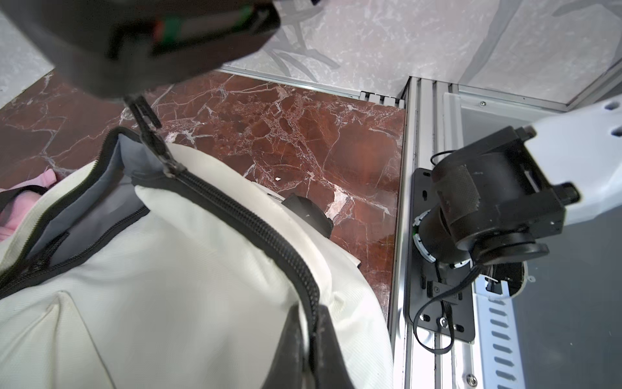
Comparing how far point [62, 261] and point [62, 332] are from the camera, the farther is point [62, 261].
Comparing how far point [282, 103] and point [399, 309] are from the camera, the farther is point [282, 103].
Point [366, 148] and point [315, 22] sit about 25.2 centimeters from each other.
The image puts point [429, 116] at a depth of 39.4 centimeters.
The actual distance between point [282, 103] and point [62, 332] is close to 37.7 centimeters.
